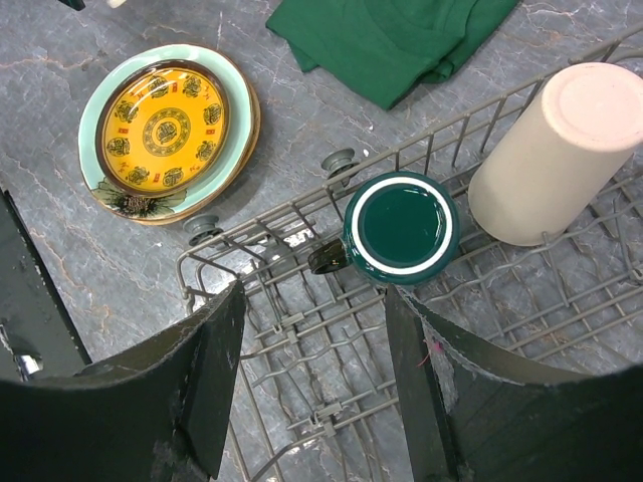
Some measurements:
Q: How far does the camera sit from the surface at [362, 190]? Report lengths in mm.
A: ~283mm
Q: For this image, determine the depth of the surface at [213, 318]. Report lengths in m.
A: ~0.109m
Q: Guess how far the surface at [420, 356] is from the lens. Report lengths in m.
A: ~0.100m
